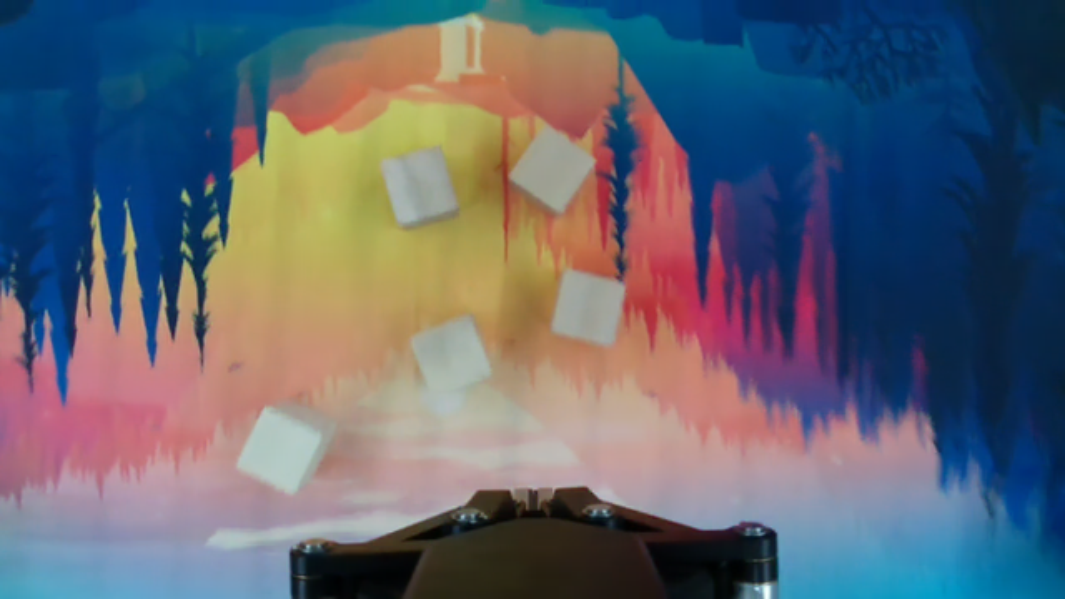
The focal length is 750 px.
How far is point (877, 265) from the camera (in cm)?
36.5
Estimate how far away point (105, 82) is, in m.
0.342
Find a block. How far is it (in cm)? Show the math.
Location: (589, 301)
Endpoints: (558, 300), (621, 315)
Span in pixels = sqrt((621 - 558)^2 + (315 - 300)^2) = 65 px
Physical span ≈ 3.1 cm
Depth = focal length * physical span / span in pixels = 750 * 3.1 / 65 = 35.8 cm
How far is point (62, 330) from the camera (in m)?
0.348
